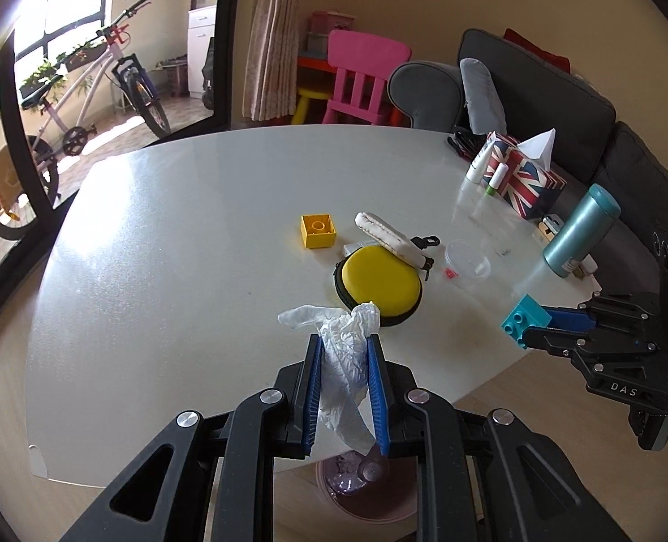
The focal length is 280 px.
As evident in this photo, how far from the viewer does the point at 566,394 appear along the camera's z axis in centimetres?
66.1

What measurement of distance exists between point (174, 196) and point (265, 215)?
144 millimetres

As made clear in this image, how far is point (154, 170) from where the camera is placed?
1.189 ft

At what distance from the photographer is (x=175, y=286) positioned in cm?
24.2

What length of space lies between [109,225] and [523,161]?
2.206 ft

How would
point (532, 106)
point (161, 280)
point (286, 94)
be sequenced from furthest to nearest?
point (286, 94) > point (532, 106) > point (161, 280)

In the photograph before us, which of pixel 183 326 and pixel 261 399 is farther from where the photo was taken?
pixel 183 326

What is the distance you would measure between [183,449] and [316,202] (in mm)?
326

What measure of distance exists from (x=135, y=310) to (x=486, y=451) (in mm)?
287

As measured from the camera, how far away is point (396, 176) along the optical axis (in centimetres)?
42.6

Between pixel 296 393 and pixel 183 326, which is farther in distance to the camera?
pixel 183 326

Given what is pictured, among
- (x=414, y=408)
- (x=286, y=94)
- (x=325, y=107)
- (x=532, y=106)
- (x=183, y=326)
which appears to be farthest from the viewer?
(x=325, y=107)

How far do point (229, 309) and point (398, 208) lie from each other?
25.7cm

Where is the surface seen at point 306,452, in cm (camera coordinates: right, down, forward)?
(-0.9, 5.3, 6.8)

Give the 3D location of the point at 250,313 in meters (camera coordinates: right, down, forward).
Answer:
(-0.075, 0.038, 0.238)

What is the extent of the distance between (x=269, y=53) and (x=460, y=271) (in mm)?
1304

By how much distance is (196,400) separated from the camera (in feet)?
0.594

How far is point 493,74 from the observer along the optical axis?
0.797 metres

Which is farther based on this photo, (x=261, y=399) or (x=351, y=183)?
(x=351, y=183)

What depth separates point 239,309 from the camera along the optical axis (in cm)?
23.9

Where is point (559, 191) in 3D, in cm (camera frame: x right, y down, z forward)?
(44.1, -16.1, 39.2)

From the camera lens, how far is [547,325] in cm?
16.3

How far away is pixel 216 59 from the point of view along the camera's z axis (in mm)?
1020
